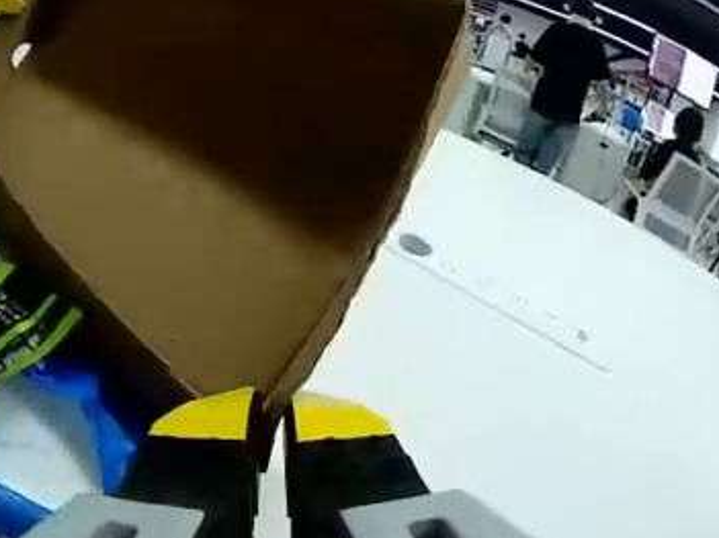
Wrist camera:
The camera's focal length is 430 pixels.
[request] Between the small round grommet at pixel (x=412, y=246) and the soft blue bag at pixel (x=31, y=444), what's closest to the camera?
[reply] the soft blue bag
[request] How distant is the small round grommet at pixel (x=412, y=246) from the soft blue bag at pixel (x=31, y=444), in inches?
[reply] 15.5 in
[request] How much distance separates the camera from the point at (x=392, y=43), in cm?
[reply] 14.0 cm
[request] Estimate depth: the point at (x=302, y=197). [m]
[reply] 0.159 m
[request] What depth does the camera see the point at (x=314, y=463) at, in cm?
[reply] 8.3 cm
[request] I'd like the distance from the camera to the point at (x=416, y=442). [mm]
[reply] 261 mm
